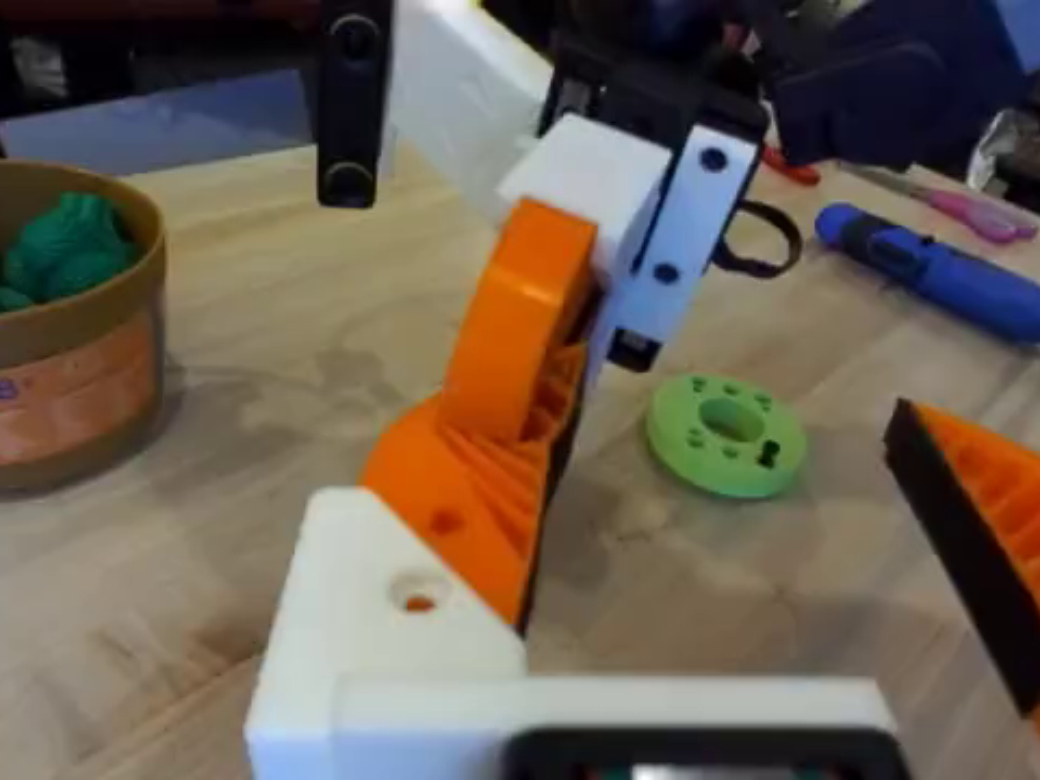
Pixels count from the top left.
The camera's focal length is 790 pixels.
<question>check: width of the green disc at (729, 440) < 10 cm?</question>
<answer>Yes.</answer>
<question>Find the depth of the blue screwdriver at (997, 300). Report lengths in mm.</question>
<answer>602 mm from the camera.</answer>
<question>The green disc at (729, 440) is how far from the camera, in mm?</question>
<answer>Maybe 425 mm.</answer>
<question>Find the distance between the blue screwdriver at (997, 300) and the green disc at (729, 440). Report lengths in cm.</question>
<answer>approx 32.3 cm</answer>
